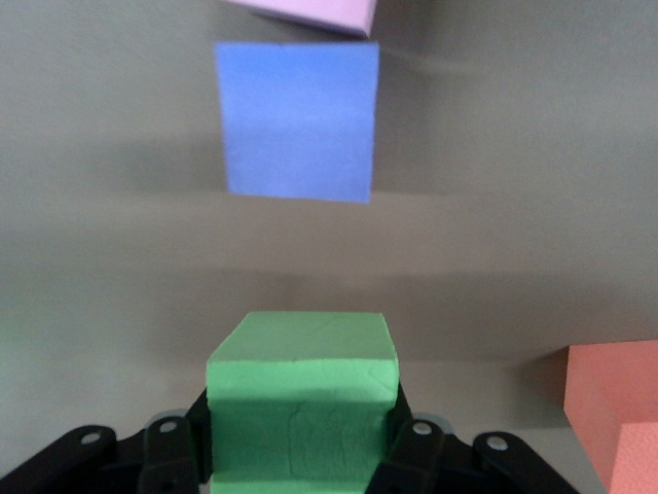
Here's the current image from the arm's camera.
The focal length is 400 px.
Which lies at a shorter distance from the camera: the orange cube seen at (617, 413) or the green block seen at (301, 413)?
green block

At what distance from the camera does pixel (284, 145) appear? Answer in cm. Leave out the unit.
15.2

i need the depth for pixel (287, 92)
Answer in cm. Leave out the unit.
14.3

